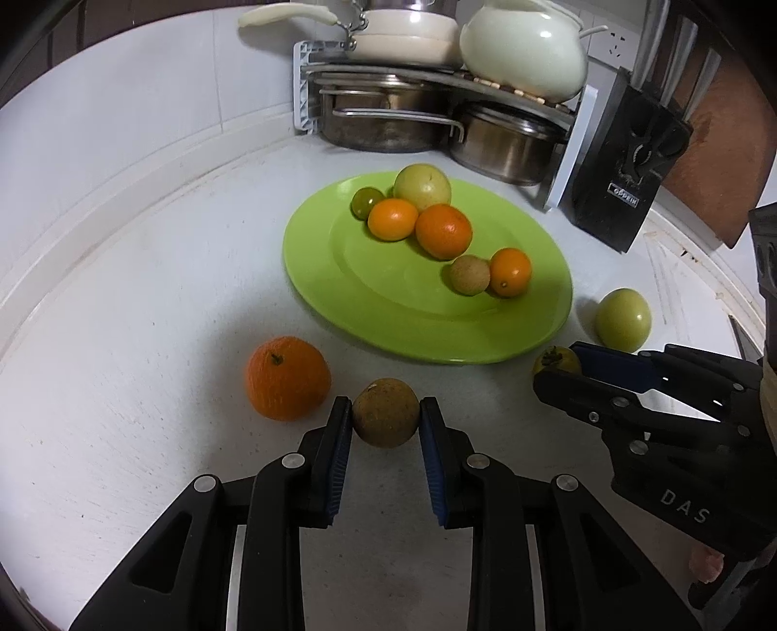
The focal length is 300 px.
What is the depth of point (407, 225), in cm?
20.8
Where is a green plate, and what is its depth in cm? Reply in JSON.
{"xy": [388, 310], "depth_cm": 17.1}
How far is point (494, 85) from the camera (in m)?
0.226
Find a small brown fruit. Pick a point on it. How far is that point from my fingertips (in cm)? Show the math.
Where the fingertips would meet: pixel (384, 406), depth ≈ 13.1 cm
Small brown fruit: pixel (385, 413), depth ≈ 10.5 cm
Forward = object depth − fingertip depth = 10.5 − 13.1 = -2.6 cm
Right of the fingertips ≈ 0.1 cm
Down from the fingertips ≈ -0.4 cm
Total distance = √(forward² + right² + down²) = √((-2.6)² + 0.1² + (-0.4)²) = 2.6 cm
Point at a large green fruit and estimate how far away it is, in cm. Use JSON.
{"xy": [623, 320], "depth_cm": 16.0}
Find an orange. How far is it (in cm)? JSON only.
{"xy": [287, 377], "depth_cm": 11.9}
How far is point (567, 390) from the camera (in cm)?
11.3
